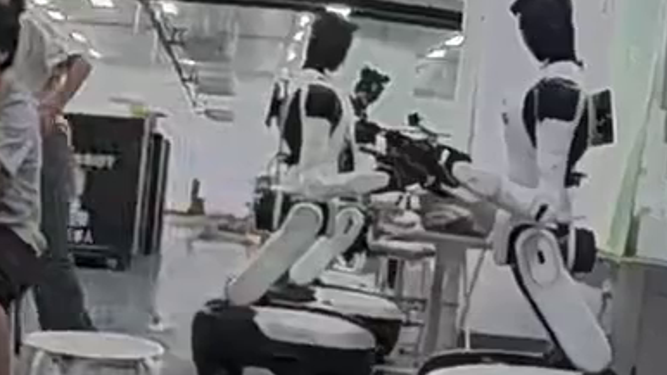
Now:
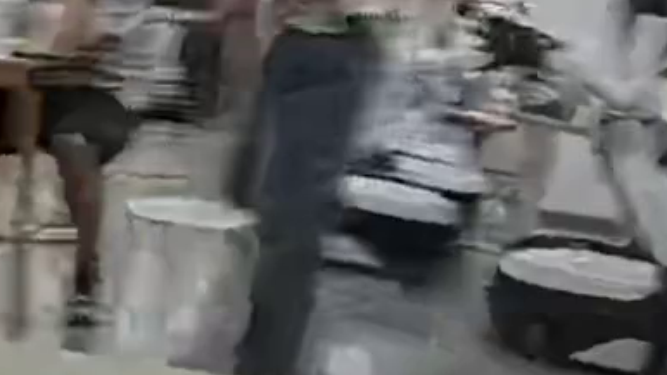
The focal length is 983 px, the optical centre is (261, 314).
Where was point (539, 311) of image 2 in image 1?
out of view
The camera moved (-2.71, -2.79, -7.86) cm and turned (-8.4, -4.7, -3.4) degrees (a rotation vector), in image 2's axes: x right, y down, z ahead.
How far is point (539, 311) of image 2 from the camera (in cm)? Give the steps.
Match in image 1: out of view, so can't triangulate
Estimated depth ≈ 287.7 cm
